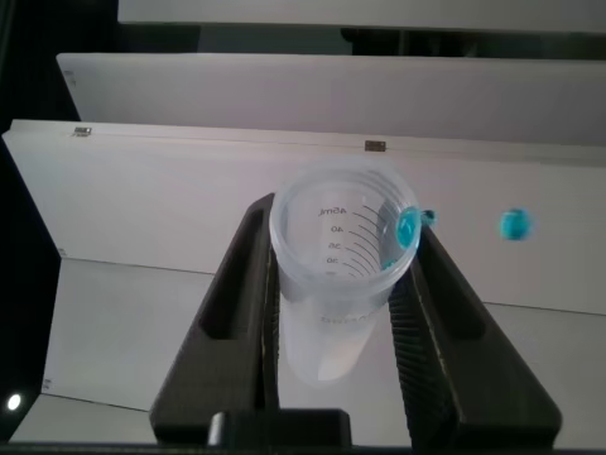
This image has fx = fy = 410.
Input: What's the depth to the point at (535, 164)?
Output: Depth: 81.3 cm.
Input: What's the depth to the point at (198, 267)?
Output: Depth: 113.7 cm.
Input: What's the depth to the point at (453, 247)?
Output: Depth: 95.5 cm.
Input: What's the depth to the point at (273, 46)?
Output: Depth: 151.6 cm.
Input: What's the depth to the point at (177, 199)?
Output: Depth: 100.6 cm.
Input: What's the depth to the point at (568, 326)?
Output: Depth: 100.9 cm.
